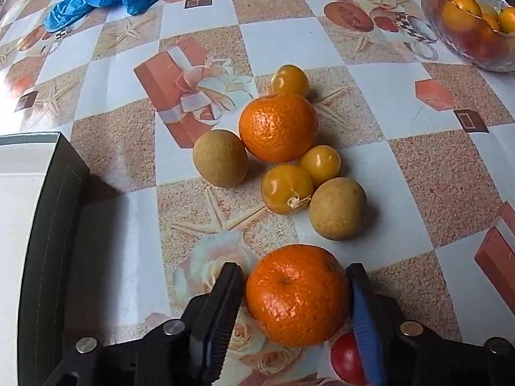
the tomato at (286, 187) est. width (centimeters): 2.2
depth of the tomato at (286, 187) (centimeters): 12.6
